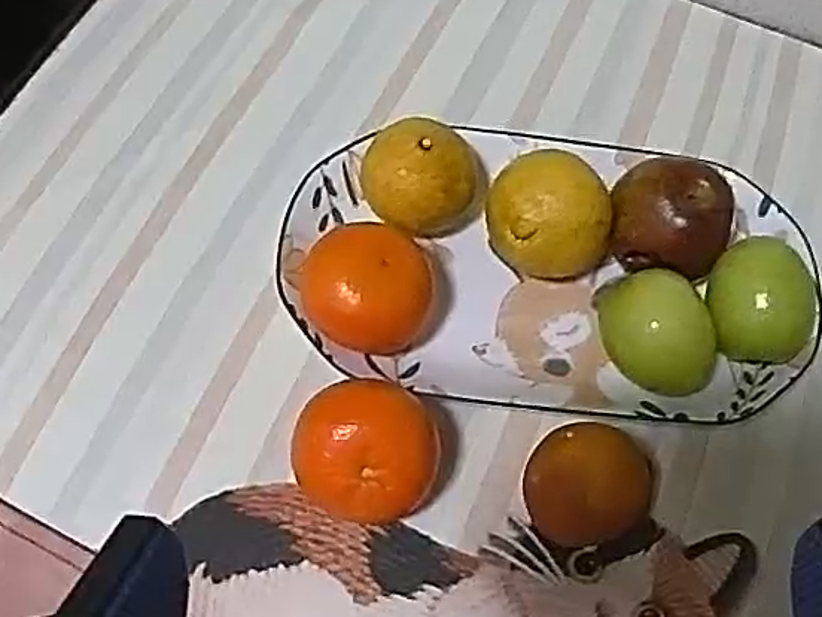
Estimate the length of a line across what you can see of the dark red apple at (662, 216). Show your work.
Real size: about 6.2 cm
Edge pixels: (612, 215), (735, 219)
Size in the image = sqrt((735 - 612)^2 + (219 - 215)^2) = 123 px
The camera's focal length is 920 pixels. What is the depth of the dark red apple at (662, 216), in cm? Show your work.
Distance from the camera = focal length * real size / size in the image = 920 * 6.2 / 123 = 46.4 cm
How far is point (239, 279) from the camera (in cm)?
47.2
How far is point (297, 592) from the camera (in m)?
0.391
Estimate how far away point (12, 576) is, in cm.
38.0
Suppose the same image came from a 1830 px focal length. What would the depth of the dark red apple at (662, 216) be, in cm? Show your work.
Distance from the camera = focal length * real size / size in the image = 1830 * 6.2 / 123 = 92.2 cm
